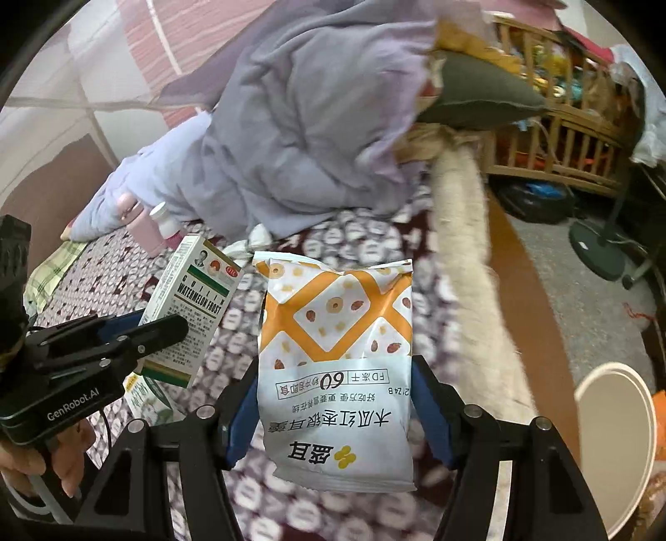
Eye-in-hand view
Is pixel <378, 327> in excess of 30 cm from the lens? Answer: No.
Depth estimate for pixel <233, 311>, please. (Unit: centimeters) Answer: It's 30.4 cm away.
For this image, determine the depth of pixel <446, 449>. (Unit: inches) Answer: Approximately 2.5 in.
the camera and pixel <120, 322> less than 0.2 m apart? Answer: Yes.
